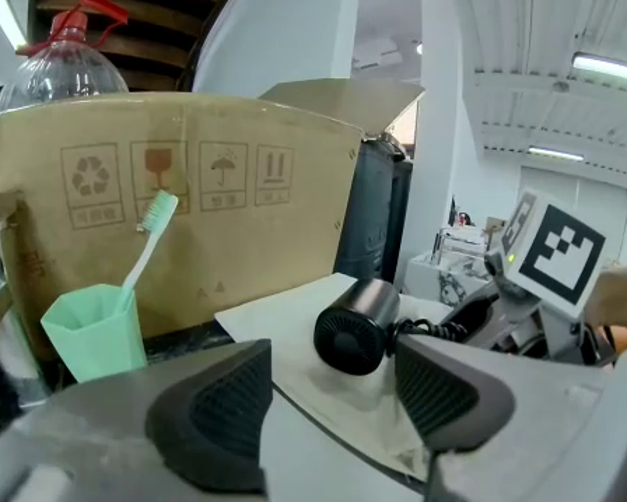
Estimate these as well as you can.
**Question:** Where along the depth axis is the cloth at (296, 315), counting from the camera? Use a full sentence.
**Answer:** The estimated depth of the cloth at (296, 315) from the camera is 27.9 cm.

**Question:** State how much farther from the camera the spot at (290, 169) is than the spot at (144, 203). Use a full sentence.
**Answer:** With the spot at (144, 203) set to zero depth, the spot at (290, 169) sits at 8.7 cm.

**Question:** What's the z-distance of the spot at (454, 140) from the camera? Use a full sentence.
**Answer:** As far as I can tell, the spot at (454, 140) is 94.8 cm from the camera.

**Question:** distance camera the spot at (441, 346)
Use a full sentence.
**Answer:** The range from the camera to the spot at (441, 346) is 6.9 cm.

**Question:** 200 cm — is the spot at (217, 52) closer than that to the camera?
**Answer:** yes

